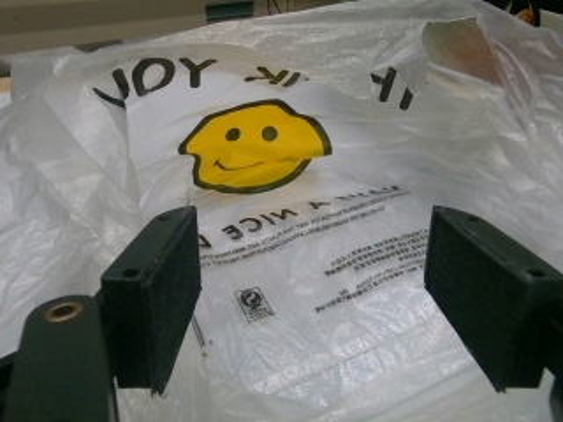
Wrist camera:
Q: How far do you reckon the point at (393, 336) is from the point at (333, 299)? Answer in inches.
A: ~1.5 in
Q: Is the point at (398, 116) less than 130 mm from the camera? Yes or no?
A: no
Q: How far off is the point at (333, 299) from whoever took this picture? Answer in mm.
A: Close to 222 mm.
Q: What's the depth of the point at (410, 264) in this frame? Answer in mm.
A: I'd estimate 243 mm.
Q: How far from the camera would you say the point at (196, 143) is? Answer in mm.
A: 264 mm.
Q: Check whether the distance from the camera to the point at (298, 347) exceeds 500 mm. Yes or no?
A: no
